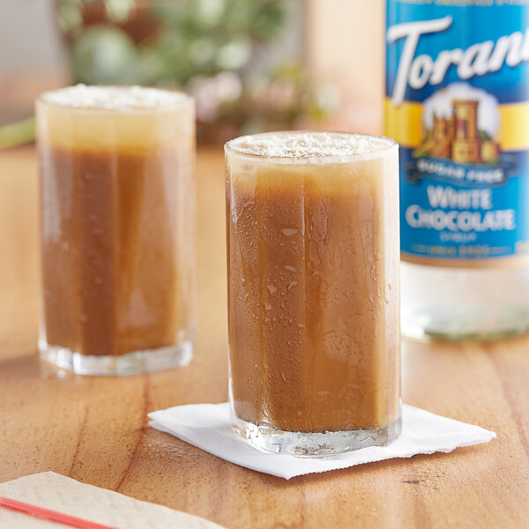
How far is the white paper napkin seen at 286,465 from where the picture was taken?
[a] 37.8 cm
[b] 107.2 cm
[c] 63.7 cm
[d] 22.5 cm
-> c
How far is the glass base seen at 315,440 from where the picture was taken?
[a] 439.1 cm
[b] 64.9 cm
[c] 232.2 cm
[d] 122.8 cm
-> b
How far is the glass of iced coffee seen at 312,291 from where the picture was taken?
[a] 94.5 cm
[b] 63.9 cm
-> b
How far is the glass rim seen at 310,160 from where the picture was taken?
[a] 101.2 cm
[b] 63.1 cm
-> b
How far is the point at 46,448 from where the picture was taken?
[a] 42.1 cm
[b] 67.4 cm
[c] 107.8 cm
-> b
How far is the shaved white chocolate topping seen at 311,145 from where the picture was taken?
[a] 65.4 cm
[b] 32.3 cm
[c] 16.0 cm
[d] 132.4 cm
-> a
